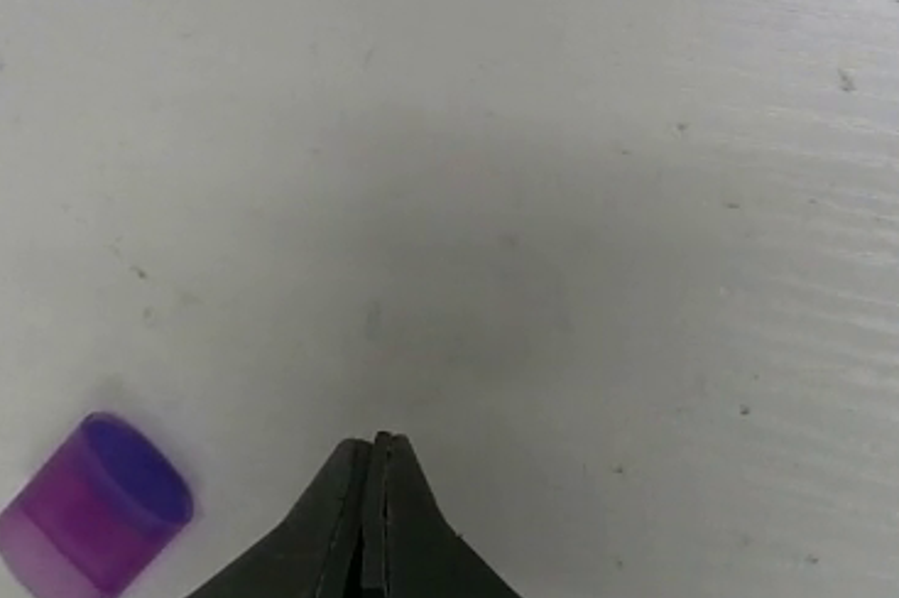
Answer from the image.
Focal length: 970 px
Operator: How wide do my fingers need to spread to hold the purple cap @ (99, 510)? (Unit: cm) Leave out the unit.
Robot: 3.4
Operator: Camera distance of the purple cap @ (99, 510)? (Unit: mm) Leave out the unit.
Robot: 166
